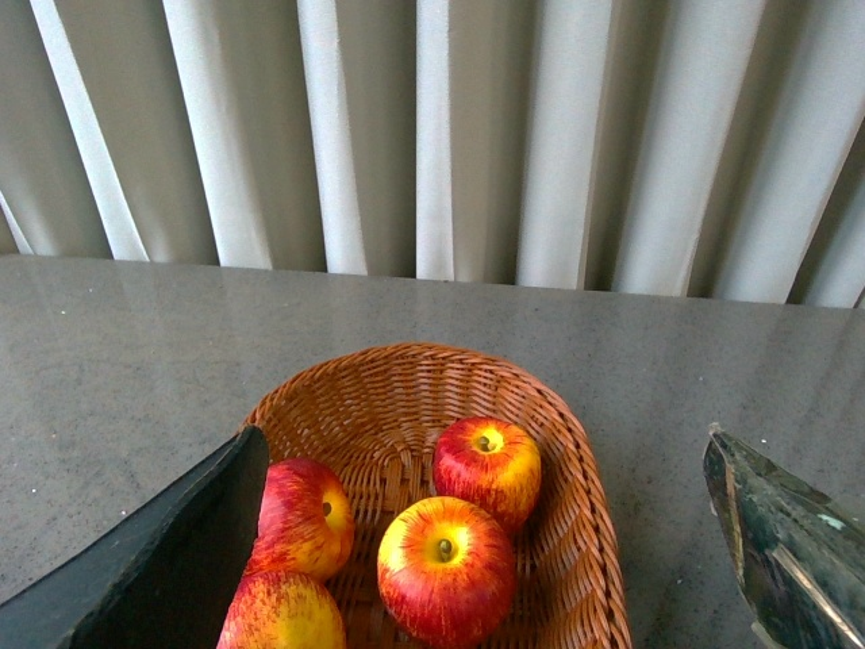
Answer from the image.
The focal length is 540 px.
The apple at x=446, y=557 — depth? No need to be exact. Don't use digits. Two hundred seventy-one millimetres.
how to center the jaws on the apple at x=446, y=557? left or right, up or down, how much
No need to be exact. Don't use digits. Left by one millimetre; down by one hundred sixty-five millimetres.
